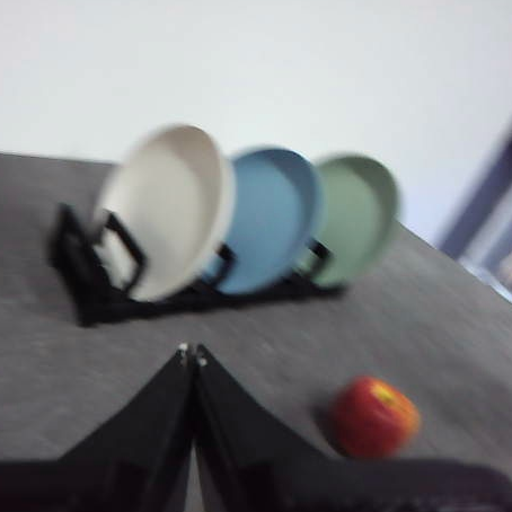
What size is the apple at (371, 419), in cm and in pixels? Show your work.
Real span ≈ 7.5 cm
Edge pixels: (343, 448), (400, 391)
Span in the image = √((400 − 343)² + (448 − 391)²) = 81 px
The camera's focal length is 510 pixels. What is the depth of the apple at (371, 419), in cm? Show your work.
Depth = focal length × real span / span in the image = 510 × 7.5 / 81 = 47.2 cm
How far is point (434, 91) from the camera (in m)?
1.118
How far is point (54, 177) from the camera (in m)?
0.776
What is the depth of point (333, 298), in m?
0.732
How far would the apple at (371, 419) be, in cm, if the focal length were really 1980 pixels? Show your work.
Depth = focal length × real span / span in the image = 1980 × 7.5 / 81 = 183.3 cm
